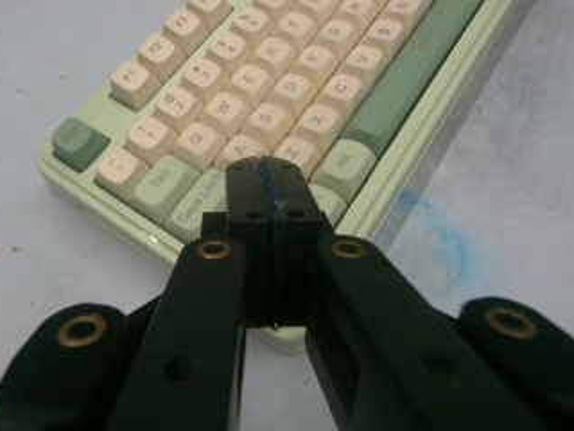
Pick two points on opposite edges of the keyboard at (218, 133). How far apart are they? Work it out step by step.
Real size ≈ 15.9 cm
Edge pixels: (51, 133), (433, 133)
Apparent size = 433 - 51 = 382 px
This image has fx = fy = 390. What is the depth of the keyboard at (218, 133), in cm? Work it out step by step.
Depth = focal length * real size / apparent size = 390 * 15.9 / 382 = 16.2 cm
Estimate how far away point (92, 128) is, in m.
0.168
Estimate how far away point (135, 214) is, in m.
0.156
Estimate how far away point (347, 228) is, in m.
0.144
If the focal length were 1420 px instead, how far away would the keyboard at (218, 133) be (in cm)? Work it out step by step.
Depth = focal length * real size / apparent size = 1420 * 15.9 / 382 = 59.1 cm
